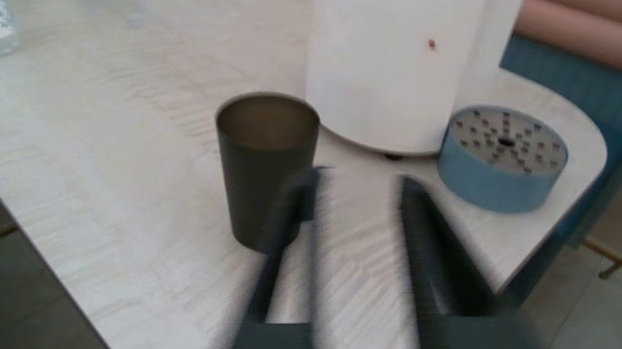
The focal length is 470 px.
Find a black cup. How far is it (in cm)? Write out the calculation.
Position in the image: (267, 120)
Opposite edges: (223, 176), (311, 164)
Size in the image = √((311 − 223)² + (176 − 164)²) = 89 px
Physical size ≈ 6.9 cm
Distance from the camera = focal length × physical size ÷ size in the image = 470 × 6.9 ÷ 89 = 36.4 cm
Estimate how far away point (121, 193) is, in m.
0.459
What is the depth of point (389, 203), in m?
0.481
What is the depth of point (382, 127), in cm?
48.2
